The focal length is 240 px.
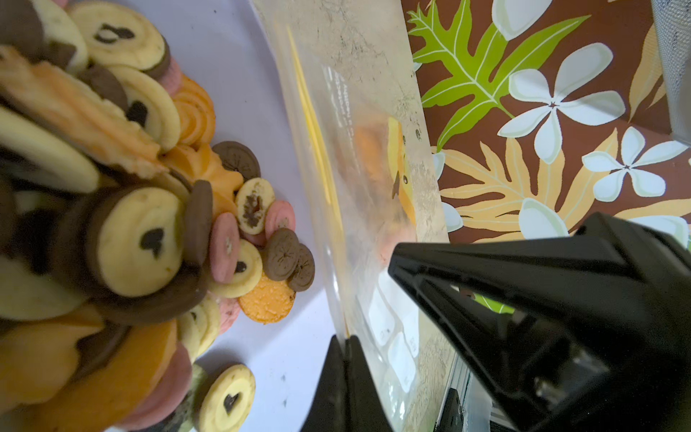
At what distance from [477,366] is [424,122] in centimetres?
38.1

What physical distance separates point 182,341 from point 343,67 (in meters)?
0.244

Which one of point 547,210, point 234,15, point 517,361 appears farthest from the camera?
point 547,210

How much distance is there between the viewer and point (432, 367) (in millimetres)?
356

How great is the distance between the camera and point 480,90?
41.6 centimetres

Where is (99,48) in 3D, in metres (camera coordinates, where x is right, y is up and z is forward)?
(-0.086, 0.055, 0.085)

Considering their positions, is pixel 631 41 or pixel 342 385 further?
pixel 631 41

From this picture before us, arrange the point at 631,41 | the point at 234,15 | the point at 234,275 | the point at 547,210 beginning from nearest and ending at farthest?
the point at 234,275, the point at 234,15, the point at 631,41, the point at 547,210

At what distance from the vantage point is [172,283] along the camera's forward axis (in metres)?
0.083

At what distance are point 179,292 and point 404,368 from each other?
285mm

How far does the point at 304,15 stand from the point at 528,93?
37.0cm

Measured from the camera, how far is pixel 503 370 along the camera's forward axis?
0.099 m

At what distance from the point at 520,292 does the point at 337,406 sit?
2.62 inches

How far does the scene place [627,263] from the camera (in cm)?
8.2

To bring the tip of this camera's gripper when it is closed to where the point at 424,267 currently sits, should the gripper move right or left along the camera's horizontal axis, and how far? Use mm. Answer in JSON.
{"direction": "right", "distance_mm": 35}

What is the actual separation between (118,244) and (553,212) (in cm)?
54.4

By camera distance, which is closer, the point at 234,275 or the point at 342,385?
the point at 342,385

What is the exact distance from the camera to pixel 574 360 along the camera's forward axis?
0.080 meters

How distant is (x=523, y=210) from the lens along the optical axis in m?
0.438

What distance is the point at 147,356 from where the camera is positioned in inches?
2.91

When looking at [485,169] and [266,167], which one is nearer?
[266,167]

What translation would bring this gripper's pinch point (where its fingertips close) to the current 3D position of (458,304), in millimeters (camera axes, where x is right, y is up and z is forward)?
(54, 10, 19)

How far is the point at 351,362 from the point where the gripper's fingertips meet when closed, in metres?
0.018

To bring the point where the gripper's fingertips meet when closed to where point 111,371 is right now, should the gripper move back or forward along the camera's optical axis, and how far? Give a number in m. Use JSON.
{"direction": "back", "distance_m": 0.023}

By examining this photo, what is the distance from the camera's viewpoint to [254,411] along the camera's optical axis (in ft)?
0.459

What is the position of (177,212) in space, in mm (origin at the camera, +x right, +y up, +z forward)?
(-55, 0, 81)

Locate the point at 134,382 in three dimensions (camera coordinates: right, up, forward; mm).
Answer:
(-61, -46, 71)
